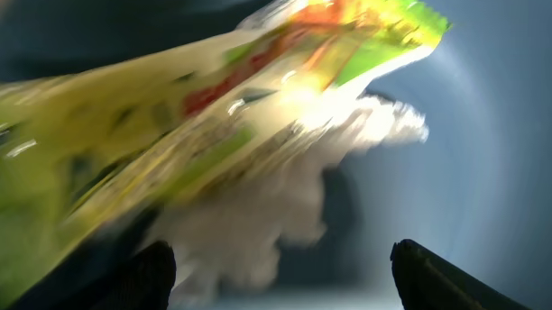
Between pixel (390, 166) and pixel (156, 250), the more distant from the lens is pixel (390, 166).
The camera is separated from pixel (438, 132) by 11.7 cm.
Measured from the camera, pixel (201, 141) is 10.1 cm away.
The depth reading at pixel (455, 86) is 11.3 cm.
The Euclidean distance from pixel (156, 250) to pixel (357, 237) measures 7.5 cm.
